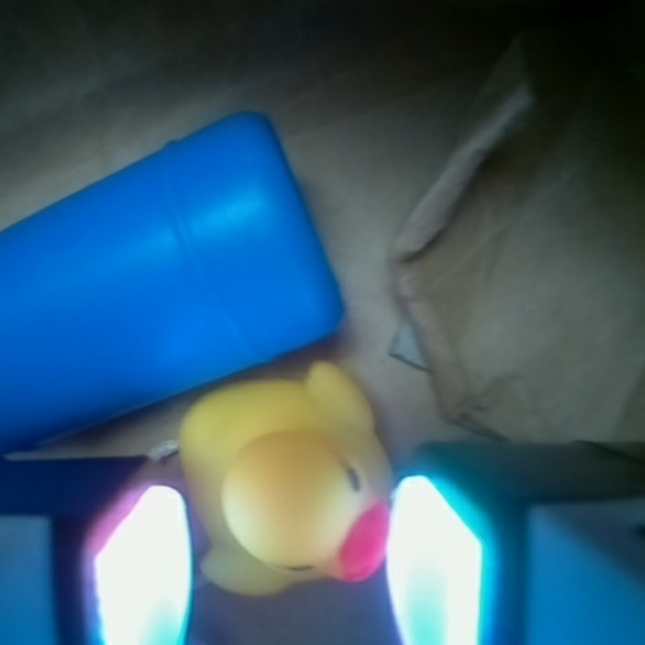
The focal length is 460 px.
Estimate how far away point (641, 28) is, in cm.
6.6
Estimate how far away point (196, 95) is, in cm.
8.5
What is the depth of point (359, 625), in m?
0.077
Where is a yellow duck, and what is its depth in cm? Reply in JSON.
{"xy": [287, 480], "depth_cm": 5.8}
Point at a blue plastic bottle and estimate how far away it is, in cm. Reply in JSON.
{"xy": [94, 321], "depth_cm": 5.8}
